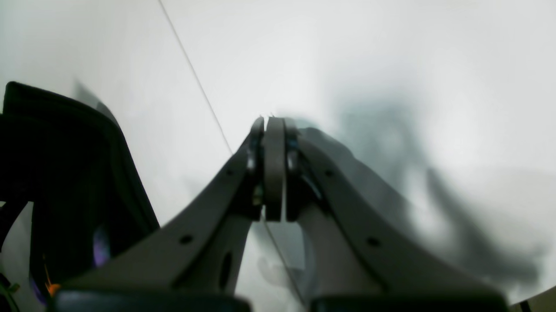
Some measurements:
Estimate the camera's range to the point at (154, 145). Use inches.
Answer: 7.0 in
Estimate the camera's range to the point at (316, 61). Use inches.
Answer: 4.6 in
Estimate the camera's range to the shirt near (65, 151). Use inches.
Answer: 8.2 in
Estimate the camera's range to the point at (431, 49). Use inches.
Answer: 3.8 in
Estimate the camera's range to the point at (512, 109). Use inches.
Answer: 3.4 in
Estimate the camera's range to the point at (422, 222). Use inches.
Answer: 4.2 in
